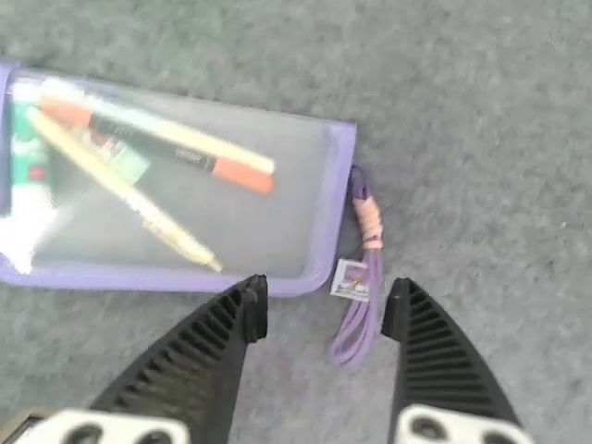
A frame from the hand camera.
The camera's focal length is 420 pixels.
* **straight-line distance the pouch at (341,177) to the yellow pen at (121,190) (centimeters):** 15.4
* **the yellow pen at (121,190) depth (from camera) (centimeters):** 27.3
* **depth of the pouch at (341,177) (centimeters):** 31.4
* **farther from camera (the orange marker at (158,139) vs point (487,100)):** point (487,100)
* **point (487,100) → the glue stick at (23,177) length (centimeters):** 35.4
* **proximity winner the glue stick at (23,177) vs point (241,68):** glue stick at (23,177)
